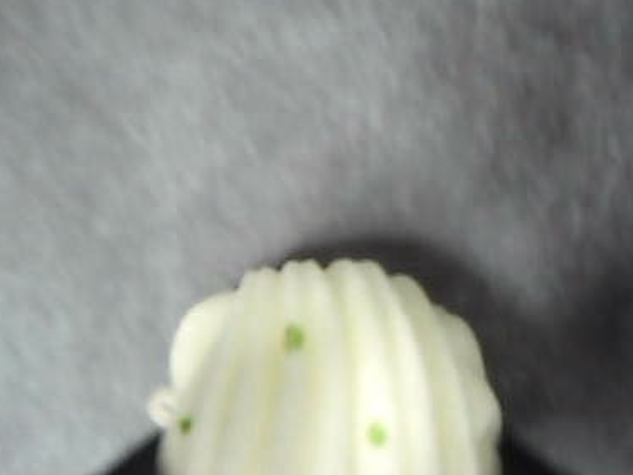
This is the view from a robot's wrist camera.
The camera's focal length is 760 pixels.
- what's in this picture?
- a pale cream, ridged, bun-like thing with green specks in front of a blurry grey surface.
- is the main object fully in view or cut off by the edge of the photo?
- cut off
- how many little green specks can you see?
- three
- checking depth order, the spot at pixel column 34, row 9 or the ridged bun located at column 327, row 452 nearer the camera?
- The ridged bun located at column 327, row 452.
